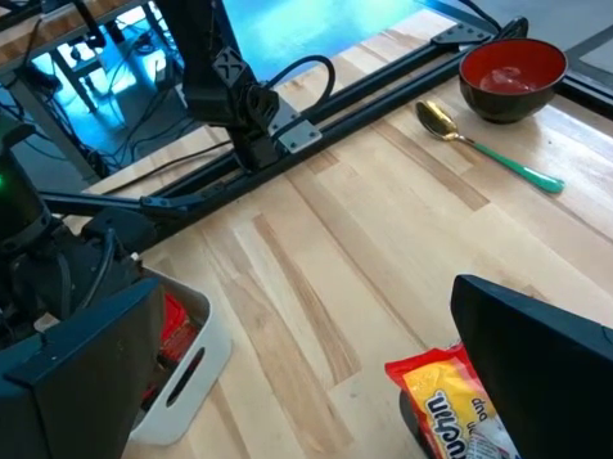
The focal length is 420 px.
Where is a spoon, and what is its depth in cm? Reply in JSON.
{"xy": [433, 117], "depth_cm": 53.2}
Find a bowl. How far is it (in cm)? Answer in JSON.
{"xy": [514, 68], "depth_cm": 51.8}
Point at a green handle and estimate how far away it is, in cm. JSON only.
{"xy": [551, 185], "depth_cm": 44.8}
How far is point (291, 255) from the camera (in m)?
0.488
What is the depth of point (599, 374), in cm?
6.5
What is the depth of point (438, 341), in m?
0.385
